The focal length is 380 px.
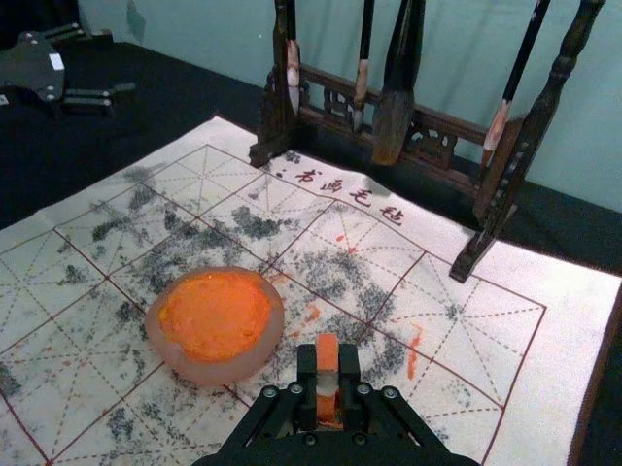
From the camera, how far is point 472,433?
229mm

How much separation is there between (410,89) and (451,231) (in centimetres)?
13.9

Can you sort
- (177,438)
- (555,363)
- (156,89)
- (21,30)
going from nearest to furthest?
(177,438) < (555,363) < (156,89) < (21,30)

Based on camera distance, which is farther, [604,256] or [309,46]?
[309,46]

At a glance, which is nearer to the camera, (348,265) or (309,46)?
(348,265)

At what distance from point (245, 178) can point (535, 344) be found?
1.026 feet

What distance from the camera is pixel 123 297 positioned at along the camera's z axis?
313 mm

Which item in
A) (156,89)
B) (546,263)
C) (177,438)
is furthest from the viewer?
(156,89)

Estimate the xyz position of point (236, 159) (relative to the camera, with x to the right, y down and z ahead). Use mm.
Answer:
(-85, -87, 453)

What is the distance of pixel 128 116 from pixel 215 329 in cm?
39.7

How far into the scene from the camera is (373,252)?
33.0 centimetres

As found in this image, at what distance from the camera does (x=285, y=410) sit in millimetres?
136

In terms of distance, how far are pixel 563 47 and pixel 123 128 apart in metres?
0.49

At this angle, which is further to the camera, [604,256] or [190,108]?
[190,108]

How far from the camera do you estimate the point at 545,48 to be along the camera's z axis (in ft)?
1.12

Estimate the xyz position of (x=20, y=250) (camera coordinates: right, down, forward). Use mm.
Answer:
(-266, 16, 351)

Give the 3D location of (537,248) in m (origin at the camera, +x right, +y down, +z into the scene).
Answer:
(0.204, 0.013, 0.337)

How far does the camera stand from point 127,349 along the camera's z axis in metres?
0.28

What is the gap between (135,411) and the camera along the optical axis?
24.9 cm

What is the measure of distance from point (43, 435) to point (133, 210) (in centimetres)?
21.6

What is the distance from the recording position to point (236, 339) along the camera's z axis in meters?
0.27

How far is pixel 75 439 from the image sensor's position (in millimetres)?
237

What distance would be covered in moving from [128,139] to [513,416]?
50.2 cm
